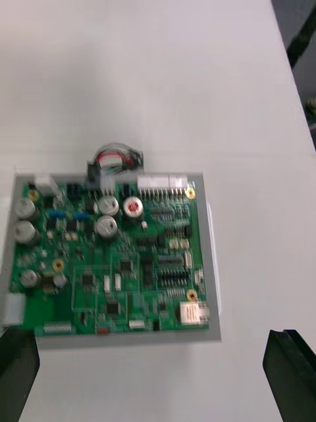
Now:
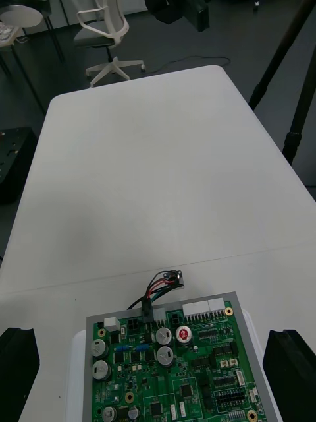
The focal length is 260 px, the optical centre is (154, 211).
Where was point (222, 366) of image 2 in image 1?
[170, 246]
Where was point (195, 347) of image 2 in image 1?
[143, 223]
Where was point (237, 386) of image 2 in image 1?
[182, 266]
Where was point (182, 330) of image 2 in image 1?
[132, 202]
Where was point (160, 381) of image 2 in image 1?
[97, 253]
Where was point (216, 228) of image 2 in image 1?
[191, 119]
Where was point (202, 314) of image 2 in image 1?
[159, 189]
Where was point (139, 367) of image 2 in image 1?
[74, 236]
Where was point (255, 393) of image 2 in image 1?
[201, 275]
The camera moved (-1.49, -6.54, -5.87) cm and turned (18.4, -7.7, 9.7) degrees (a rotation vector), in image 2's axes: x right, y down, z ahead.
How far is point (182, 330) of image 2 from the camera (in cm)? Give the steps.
Match in image 1: (132, 202)
Lens distortion: small
Without the rotation = (132, 202) rotated by (-18.4, 7.7, -9.7) degrees = (173, 288)
Parallax in y = 288 - 330 = -42 px
Pixels from centre = 288 - 211 = 77 px
Depth = (focal length · move down - pixels from centre · move ahead) / parallax = (260 · (-6.54) - 77 · (-5.87)) / (-42) = (-1700.4 - (-451.99)) / (-42) = -1248.41 / (-42) = 29.7 cm
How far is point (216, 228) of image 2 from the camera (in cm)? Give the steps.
Match in image 1: (191, 119)
Lens distortion: small
Without the rotation = (191, 119) rotated by (-18.4, 7.7, -9.7) degrees = (216, 197)
Parallax in y = 197 - 228 = -31 px
Pixels from centre = 197 - 211 = -14 px
Depth = (focal length · move down - pixels from centre · move ahead) / parallax = (260 · (-6.54) - (-14) · (-5.87)) / (-31) = (-1700.4 - 82.18) / (-31) = -1782.58 / (-31) = 57.5 cm
